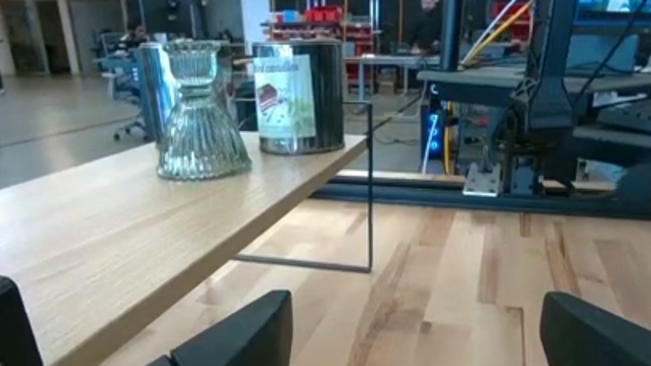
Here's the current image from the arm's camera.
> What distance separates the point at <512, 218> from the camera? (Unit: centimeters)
63
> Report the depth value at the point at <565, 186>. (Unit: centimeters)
71
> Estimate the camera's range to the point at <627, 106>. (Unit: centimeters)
80
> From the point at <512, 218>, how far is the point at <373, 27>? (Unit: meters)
3.39
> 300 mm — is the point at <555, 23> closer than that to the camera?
No.
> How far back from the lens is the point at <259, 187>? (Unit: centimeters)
36
